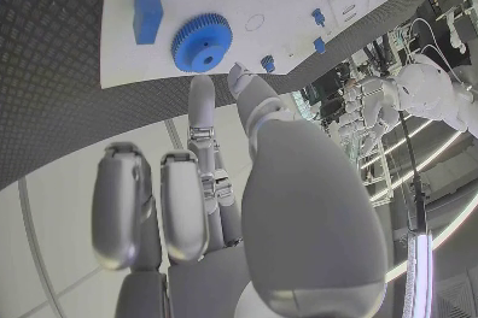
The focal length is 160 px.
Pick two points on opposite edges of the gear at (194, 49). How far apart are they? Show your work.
True size ≈ 5.7 cm
Opposite edges: (177, 67), (225, 20)
Size in the image = √((225 - 177)² + (67 - 20)²) = 67 px
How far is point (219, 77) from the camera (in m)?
0.250
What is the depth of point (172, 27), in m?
0.110
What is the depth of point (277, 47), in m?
0.245
